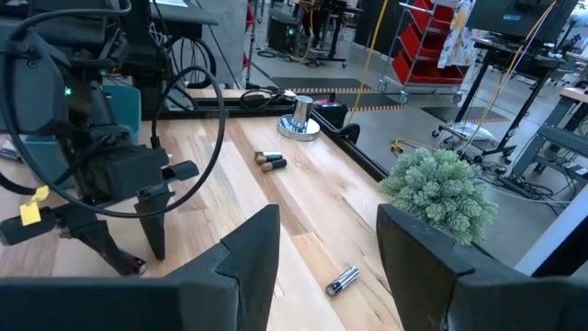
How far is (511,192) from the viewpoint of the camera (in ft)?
8.421

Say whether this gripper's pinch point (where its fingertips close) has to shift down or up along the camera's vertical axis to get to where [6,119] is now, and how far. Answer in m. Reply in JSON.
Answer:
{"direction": "up", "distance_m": 0.052}

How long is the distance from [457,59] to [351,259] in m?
4.251

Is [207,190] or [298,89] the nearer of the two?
[207,190]

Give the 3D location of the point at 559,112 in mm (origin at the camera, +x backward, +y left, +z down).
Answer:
(-2361, -2091, -436)

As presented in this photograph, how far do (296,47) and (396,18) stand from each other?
159.8 cm

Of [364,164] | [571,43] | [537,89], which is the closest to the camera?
[364,164]

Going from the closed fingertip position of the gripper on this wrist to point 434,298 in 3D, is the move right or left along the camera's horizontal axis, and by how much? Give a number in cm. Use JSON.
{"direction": "right", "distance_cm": 2.0}

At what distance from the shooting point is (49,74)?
8.59 inches

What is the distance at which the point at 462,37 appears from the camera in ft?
11.958

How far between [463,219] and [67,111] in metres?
0.408

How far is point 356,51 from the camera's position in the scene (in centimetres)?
532.2

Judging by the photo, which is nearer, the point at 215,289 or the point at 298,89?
the point at 215,289

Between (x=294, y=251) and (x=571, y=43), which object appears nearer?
(x=294, y=251)

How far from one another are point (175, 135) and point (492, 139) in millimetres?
3414

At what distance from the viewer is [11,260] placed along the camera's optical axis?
0.305 metres

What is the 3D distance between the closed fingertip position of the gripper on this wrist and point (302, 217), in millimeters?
345

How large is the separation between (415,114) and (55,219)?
3942 millimetres

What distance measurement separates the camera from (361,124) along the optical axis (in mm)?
3138

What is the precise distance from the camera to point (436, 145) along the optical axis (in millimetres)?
3032

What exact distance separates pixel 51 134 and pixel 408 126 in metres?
3.476

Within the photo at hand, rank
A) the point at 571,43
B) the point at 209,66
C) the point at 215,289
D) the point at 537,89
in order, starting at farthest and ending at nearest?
the point at 571,43 > the point at 537,89 > the point at 209,66 > the point at 215,289

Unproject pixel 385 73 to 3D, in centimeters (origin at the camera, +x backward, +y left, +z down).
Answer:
(-425.5, -124.0, -134.5)

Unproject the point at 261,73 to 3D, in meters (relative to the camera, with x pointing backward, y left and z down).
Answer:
(-3.762, 0.478, -1.187)

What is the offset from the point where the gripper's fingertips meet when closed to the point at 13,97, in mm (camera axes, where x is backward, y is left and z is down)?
(-105, 219, -69)

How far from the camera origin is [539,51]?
2.411 m

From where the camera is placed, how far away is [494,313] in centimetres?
4.8
